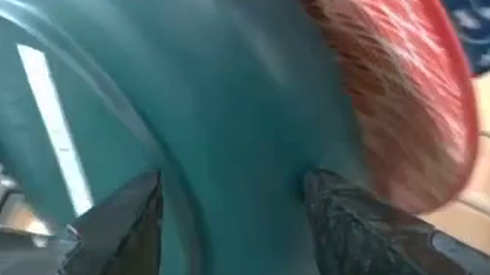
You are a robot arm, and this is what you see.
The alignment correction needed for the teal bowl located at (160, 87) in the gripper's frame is 1.7 centimetres to the left and 2.4 centimetres up.
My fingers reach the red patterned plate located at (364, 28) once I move 2.6 centimetres to the right, 3.7 centimetres up and 0.3 centimetres forward.
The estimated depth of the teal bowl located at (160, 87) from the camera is 10.2 centimetres.
